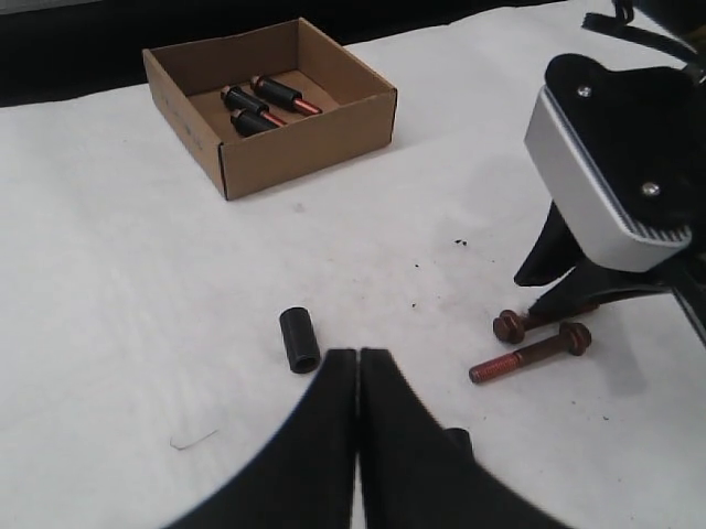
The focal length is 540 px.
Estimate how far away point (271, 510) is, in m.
0.062
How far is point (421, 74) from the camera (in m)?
0.531
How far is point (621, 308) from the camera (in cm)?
33.8
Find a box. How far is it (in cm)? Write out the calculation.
Location: (308, 154)
Opposite edges: (173, 129), (376, 73)
Size in pixels = √((376 - 173)² + (129 - 73)²) = 211 px
Real size ≈ 16.2 cm
Depth = focal length · real size / size in pixels = 540 · 16.2 / 211 = 41.5 cm
